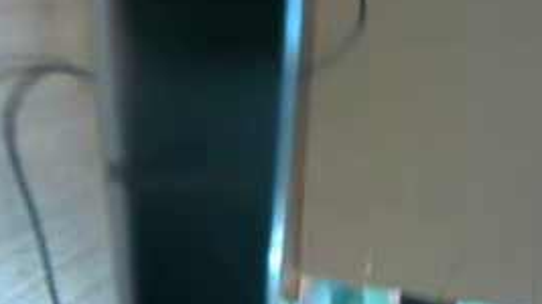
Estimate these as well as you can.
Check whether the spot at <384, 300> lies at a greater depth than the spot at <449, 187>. Yes.
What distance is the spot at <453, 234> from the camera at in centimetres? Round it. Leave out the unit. 94
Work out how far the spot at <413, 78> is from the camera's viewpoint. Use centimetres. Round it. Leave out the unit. 92
